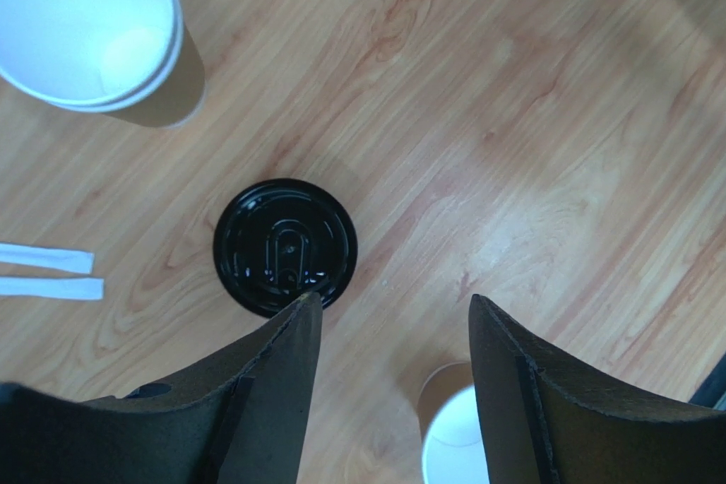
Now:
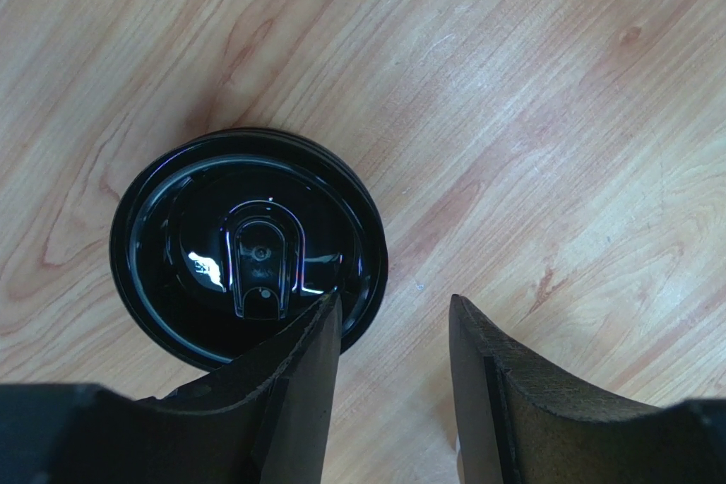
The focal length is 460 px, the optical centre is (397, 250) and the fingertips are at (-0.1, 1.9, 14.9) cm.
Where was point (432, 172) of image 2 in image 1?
[386, 211]
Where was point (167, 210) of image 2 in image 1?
[241, 224]
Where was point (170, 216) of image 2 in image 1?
[243, 228]
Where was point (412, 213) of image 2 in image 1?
[375, 235]
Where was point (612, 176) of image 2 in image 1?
[495, 211]
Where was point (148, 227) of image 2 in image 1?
[231, 235]
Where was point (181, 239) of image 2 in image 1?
[247, 243]
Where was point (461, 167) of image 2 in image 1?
[403, 208]
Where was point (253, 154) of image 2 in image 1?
[291, 188]
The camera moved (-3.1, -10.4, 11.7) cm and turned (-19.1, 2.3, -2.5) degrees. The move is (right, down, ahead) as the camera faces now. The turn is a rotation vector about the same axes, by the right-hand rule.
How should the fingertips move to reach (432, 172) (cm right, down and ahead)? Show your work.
Same point in image 1: (386, 211)
Lens distortion: small
With the camera's turn undone = (386, 211) rotated by (19.1, -2.3, 2.5) degrees = (371, 45)
Parallax in y = 45 - 172 = -127 px
Pixels from centre = 45 - 250 = -205 px
Depth = (focal length * move down - pixels from centre * move ahead) / parallax = (460 * (-10.4) - (-205) * 11.7) / (-127) = (-4784 - (-2398.5)) / (-127) = -2385.5 / (-127) = 18.8 cm
Right of the camera = (x - centre x) * depth / focal length = (432 - 397) * 18.8 / 460 = 1.4 cm
Down from the camera = (y - centre y) * depth / focal length = (172 - 250) * 18.8 / 460 = -3.2 cm
Offset = (right, down, depth) - fingertips = (1.4, -3.2, 18.8) - (-0.1, 1.9, 14.9) = (1.5, -5.1, 3.9) cm
Between the fingers? no
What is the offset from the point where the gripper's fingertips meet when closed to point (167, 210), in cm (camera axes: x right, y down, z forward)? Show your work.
Same point in image 1: (241, 224)
Lens distortion: small
With the camera's turn undone = (241, 224) rotated by (19.1, -2.3, 2.5) degrees = (211, 51)
Parallax in y = 51 - 210 = -159 px
Pixels from centre = 51 - 250 = -199 px
Depth = (focal length * move down - pixels from centre * move ahead) / parallax = (460 * (-10.4) - (-199) * 11.7) / (-159) = (-4784 - (-2328.3)) / (-159) = -2455.7 / (-159) = 15.4 cm
Right of the camera = (x - centre x) * depth / focal length = (167 - 397) * 15.4 / 460 = -7.7 cm
Down from the camera = (y - centre y) * depth / focal length = (210 - 250) * 15.4 / 460 = -1.3 cm
Offset = (right, down, depth) - fingertips = (-7.7, -1.3, 15.4) - (-0.1, 1.9, 14.9) = (-7.6, -3.2, 0.5) cm
Between the fingers? no
